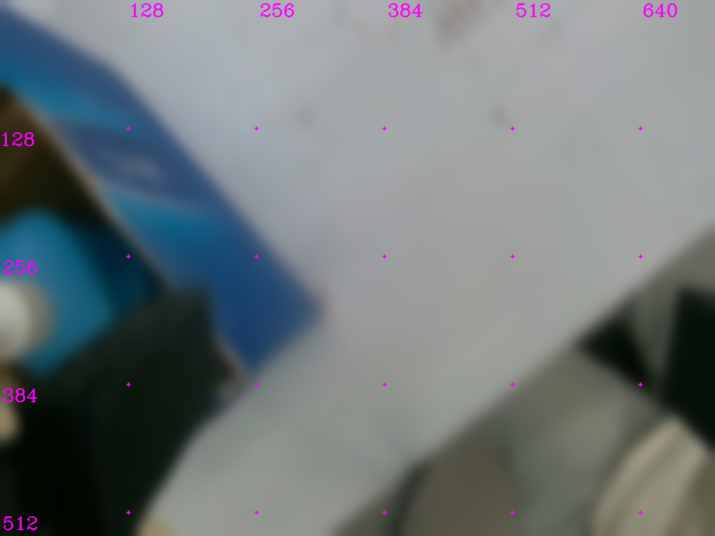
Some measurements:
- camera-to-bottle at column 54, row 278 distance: 8.3 inches.
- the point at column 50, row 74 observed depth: 10.0 inches.
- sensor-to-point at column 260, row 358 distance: 9.3 inches.
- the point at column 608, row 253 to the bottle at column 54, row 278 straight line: 13.4 inches.
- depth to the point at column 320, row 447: 15.0 inches.
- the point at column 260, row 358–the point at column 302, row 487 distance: 7.7 inches.
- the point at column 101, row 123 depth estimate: 10.6 inches.
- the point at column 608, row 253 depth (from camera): 13.6 inches.
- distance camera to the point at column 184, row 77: 14.7 inches.
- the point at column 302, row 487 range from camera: 15.2 inches.
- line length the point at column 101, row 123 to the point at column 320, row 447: 10.6 inches.
